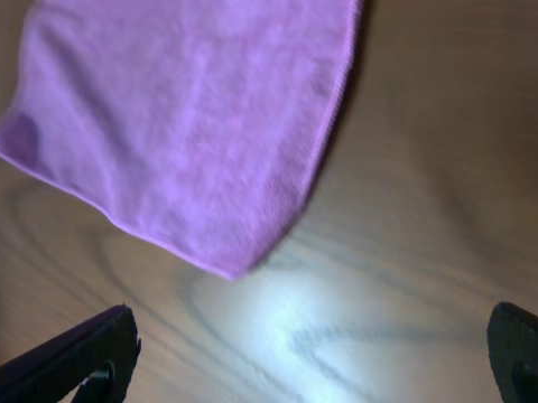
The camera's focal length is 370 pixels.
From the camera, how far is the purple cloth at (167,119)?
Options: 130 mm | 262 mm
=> 262 mm
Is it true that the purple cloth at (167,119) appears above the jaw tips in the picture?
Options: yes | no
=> yes
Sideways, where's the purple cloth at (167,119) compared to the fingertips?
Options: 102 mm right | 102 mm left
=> 102 mm left
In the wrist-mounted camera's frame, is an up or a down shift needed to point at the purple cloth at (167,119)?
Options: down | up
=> up
